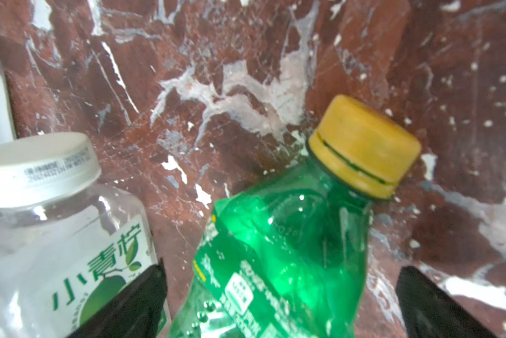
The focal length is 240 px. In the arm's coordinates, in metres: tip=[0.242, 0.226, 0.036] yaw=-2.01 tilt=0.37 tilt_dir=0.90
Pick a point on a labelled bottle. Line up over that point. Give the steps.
Labelled bottle: pixel (67, 247)
Going straight down, the gripper lands at: (295, 229)
Error right in the image ≈ -0.093 m
Error up in the image ≈ 0.000 m
Image right, in the arm's axes = (cos(yaw), sin(yaw)) = (cos(-2.01), sin(-2.01)) = (-0.425, -0.905)
Image up, in the arm's axes = (-sin(yaw), cos(yaw)) = (0.905, -0.425)
Move = error right * image right + error up * image up = -0.093 * (-0.425, -0.905) + 0.000 * (0.905, -0.425) = (0.040, 0.084) m
Goal = tip + move = (0.242, 0.226) + (0.040, 0.084) = (0.282, 0.310) m
Distance to move = sqrt(0.040^2 + 0.084^2) = 0.093 m
Lined up before moving (within 0.02 m)? 0.093 >= 0.02, so no
